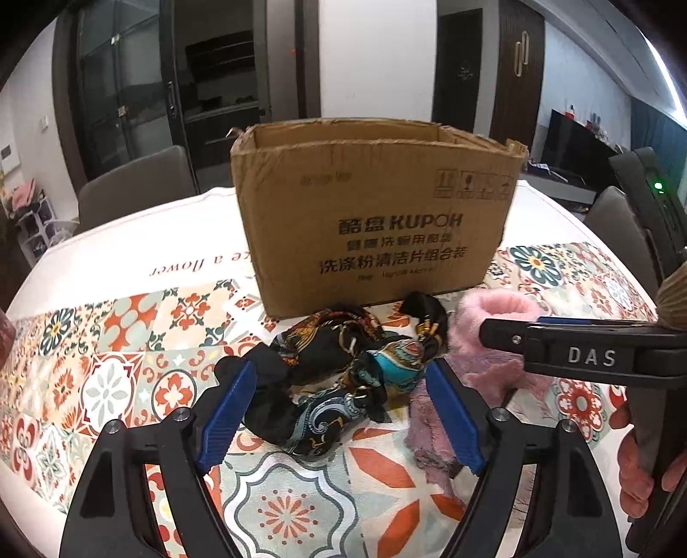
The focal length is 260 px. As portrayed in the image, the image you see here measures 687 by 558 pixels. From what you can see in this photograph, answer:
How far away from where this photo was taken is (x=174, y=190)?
487 mm

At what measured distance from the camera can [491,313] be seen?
0.18m

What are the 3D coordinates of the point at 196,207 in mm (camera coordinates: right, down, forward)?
(-279, -164, 437)

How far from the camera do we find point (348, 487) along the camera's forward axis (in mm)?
139

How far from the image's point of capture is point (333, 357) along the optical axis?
17.5cm

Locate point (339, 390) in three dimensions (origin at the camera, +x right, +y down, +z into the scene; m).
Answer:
(-0.001, 0.060, 0.154)

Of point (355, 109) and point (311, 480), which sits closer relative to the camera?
point (311, 480)

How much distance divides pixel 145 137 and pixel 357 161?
6.868 ft

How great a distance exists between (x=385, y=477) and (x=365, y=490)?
0.054ft

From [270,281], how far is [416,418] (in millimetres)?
148

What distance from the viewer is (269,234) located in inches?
6.86

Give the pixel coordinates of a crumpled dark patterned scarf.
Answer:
[343,365]

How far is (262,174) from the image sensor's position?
0.474ft

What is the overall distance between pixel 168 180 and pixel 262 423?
1.932 feet

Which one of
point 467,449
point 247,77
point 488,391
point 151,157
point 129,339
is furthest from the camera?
point 247,77

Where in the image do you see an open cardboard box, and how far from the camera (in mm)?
(373, 214), 180 mm

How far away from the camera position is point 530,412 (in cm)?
14.6

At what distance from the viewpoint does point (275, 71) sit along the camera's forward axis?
3.321 ft

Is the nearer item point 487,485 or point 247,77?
point 487,485

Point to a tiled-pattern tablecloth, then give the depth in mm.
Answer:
(128,365), 196 mm
